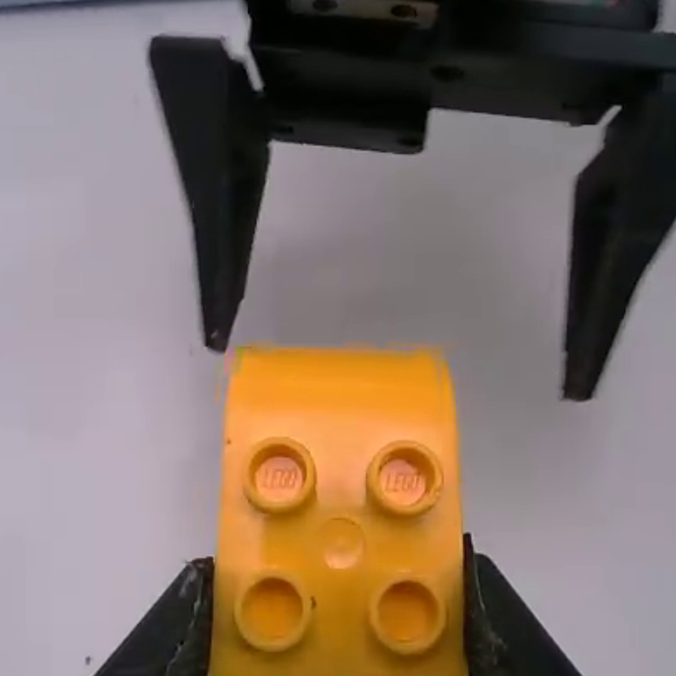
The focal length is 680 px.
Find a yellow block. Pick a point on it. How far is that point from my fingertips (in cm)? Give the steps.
Where the fingertips would meet: at (321, 598), depth ≈ 9.5 cm
Yellow block: at (335, 645), depth ≈ 8.2 cm
Forward = object depth − fingertip depth = 8.2 − 9.5 = -1.3 cm
Right of the fingertips ≈ 0.2 cm
Down from the fingertips ≈ 0.1 cm
Total distance = √(forward² + right² + down²) = √((-1.3)² + 0.2² + 0.1²) = 1.3 cm
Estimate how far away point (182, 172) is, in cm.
17.1
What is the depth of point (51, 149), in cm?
36.5
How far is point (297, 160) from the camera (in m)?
0.343
